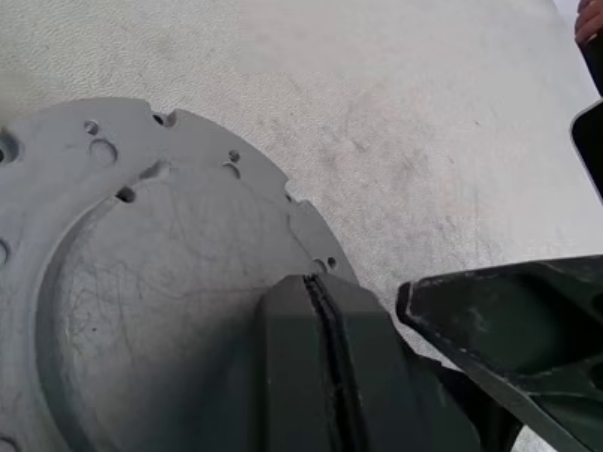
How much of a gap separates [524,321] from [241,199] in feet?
0.180

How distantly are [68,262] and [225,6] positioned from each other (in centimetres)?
13.4

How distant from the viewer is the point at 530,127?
37.5 cm

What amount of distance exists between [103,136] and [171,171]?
0.52 inches

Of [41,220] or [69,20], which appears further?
[69,20]

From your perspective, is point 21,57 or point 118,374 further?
point 21,57

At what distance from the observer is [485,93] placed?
340 millimetres

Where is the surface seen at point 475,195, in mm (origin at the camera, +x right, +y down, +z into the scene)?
(79, -14, 283)

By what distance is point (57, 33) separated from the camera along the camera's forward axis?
0.140 meters

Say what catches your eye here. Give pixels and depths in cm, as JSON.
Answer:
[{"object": "lid", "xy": [63, 331], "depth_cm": 8.1}]

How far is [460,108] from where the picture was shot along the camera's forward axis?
306 mm

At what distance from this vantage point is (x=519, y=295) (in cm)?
9.9

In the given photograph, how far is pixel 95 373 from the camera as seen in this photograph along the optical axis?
0.270ft

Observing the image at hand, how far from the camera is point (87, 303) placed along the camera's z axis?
0.085 metres

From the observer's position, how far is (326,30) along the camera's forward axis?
23.8 centimetres

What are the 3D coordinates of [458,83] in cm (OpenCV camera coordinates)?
(8.1, -7.4, 31.8)

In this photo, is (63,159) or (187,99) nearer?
(63,159)

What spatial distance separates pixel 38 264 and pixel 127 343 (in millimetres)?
18
